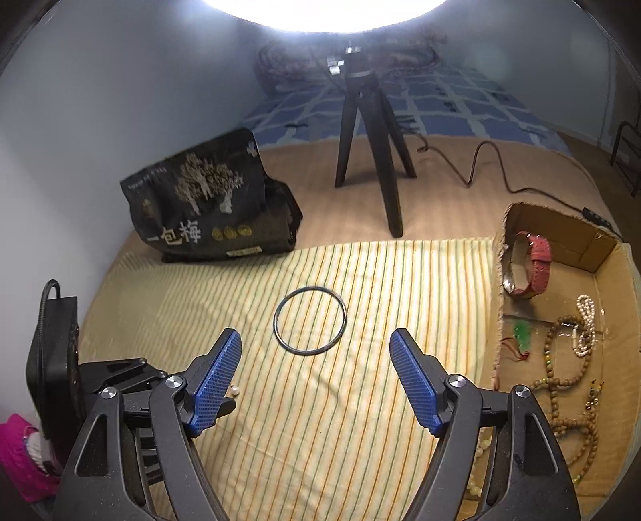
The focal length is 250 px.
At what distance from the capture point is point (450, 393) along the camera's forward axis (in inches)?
2.60

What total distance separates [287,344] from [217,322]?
0.09 m

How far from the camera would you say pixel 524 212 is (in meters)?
0.16

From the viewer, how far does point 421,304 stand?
203 mm

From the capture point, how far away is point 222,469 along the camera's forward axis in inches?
6.10

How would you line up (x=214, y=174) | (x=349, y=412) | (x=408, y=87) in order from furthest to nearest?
1. (x=408, y=87)
2. (x=214, y=174)
3. (x=349, y=412)

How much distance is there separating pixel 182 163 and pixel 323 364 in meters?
0.24

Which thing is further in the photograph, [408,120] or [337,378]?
[408,120]

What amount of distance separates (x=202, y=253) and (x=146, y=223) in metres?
0.10

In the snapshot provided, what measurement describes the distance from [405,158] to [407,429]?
0.30 m

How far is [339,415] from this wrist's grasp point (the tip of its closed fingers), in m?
0.09

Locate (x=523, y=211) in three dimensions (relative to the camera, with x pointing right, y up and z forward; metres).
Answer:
(0.190, 0.051, 0.163)

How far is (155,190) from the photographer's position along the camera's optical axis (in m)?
0.25

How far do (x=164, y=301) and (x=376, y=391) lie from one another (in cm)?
28.6

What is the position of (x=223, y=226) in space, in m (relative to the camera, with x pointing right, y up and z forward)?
(-0.100, 0.044, 0.254)

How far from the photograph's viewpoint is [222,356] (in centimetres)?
9.0

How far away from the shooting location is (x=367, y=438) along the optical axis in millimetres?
151

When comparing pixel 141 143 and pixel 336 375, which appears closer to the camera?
pixel 336 375

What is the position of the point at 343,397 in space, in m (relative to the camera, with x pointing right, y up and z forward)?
(0.022, -0.104, 0.175)

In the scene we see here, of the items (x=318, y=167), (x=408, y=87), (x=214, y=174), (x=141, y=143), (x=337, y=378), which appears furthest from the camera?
(x=408, y=87)

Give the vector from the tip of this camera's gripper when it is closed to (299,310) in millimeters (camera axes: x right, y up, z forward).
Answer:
(-16, -6, 105)

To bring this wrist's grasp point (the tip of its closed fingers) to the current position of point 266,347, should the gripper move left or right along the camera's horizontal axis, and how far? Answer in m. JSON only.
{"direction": "left", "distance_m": 0.047}

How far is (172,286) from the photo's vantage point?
0.992ft

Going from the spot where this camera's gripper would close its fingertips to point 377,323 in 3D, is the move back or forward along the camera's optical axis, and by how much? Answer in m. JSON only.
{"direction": "forward", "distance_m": 0.077}

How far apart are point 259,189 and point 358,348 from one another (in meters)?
0.17

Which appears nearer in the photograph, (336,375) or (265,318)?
(336,375)

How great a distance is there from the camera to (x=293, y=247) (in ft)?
0.93
